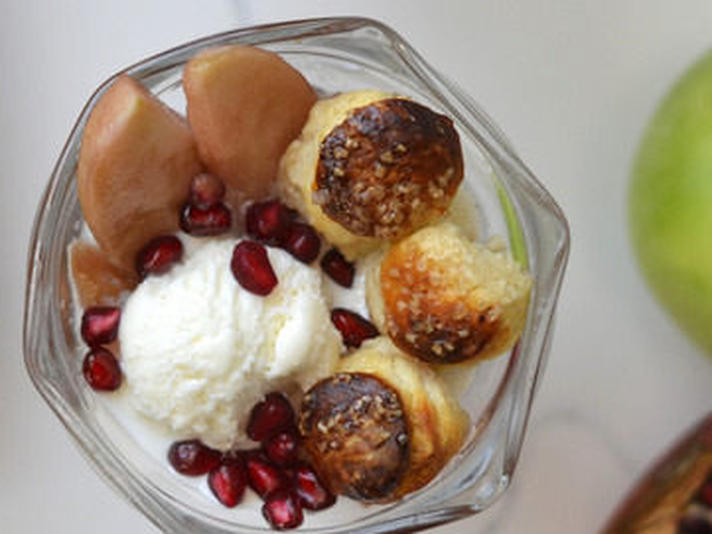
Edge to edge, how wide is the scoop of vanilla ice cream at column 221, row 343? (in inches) 1.7 inches.
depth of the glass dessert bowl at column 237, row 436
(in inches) 15.4 inches.
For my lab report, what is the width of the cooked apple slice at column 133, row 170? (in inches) 0.9 inches.
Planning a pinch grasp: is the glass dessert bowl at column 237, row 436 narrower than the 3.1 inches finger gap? No.
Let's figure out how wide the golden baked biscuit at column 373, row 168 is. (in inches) 1.4 inches.
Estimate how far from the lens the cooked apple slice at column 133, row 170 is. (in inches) 14.9 inches.
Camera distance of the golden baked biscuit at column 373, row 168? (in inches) 14.5 inches.
